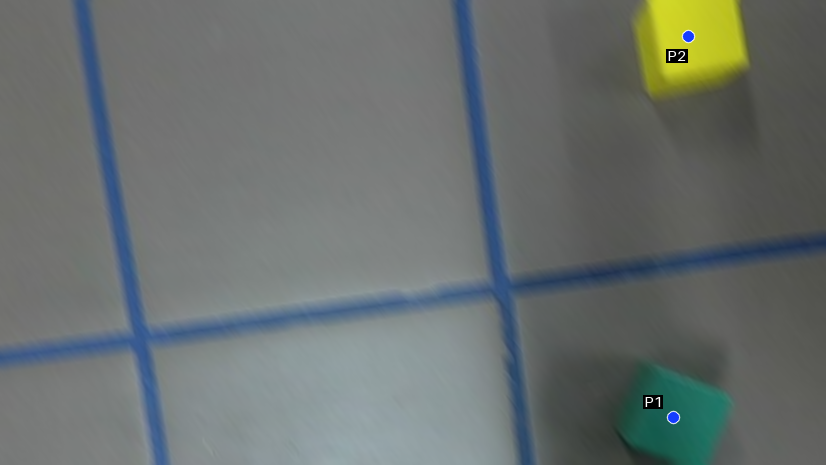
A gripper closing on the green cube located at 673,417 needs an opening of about 6.1 centimetres.
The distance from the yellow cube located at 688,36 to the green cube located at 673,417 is 21.9 centimetres.
